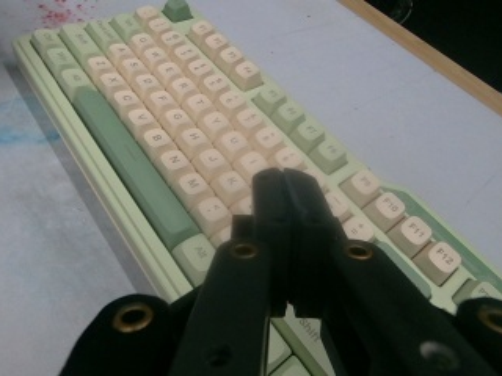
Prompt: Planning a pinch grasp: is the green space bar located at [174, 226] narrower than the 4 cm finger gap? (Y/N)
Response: Y.

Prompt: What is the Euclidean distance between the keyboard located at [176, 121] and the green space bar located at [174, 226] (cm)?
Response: 7.2 cm.

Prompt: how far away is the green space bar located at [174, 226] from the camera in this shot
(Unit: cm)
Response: 16.5 cm.

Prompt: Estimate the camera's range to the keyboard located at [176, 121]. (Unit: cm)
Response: 20.6 cm.

